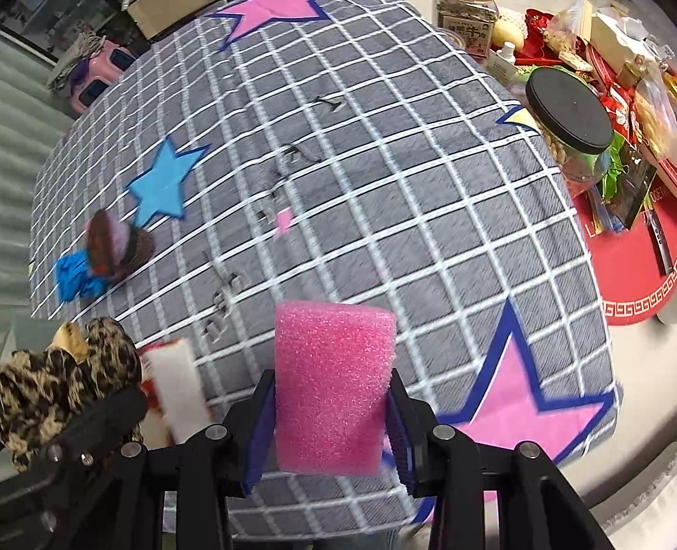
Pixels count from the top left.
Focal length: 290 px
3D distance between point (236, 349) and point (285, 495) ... 13.9 centimeters
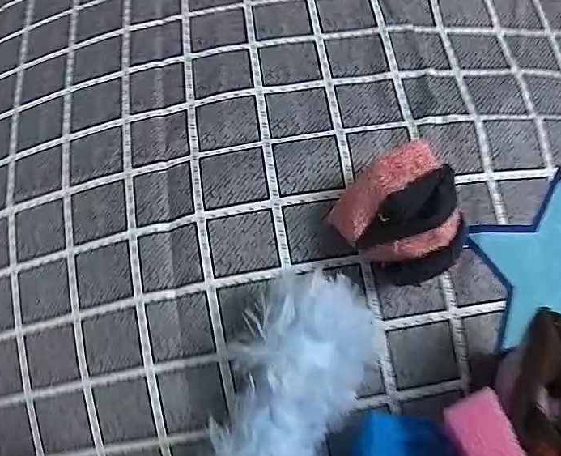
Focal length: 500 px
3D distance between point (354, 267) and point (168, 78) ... 17.4 centimeters
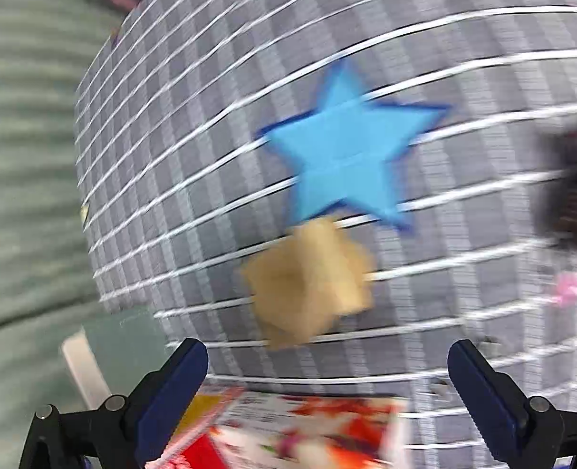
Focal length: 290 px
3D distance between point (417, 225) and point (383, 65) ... 11.4 centimeters
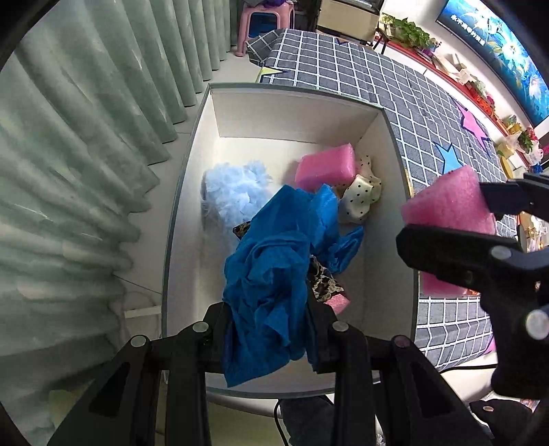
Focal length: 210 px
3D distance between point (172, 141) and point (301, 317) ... 106.0 centimeters
